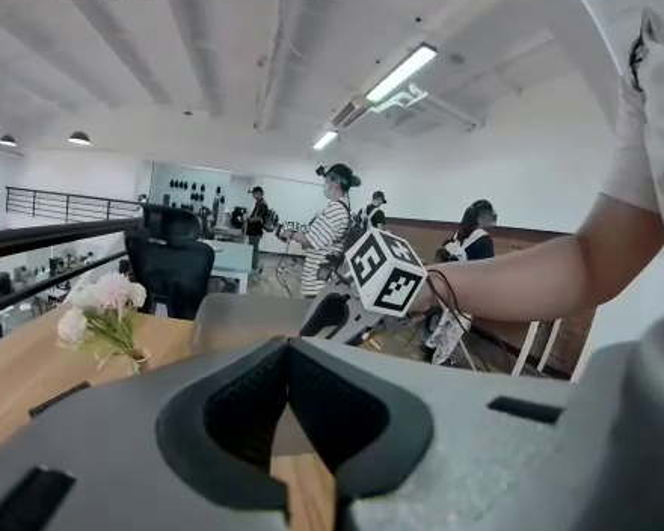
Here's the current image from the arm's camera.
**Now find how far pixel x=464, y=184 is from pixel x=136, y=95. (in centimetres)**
693.6 centimetres

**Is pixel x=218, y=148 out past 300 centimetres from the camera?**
yes

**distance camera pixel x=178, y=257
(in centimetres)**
91.1 centimetres

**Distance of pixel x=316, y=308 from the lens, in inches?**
13.9 inches

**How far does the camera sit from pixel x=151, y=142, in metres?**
4.015 metres

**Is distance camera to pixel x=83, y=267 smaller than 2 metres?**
yes

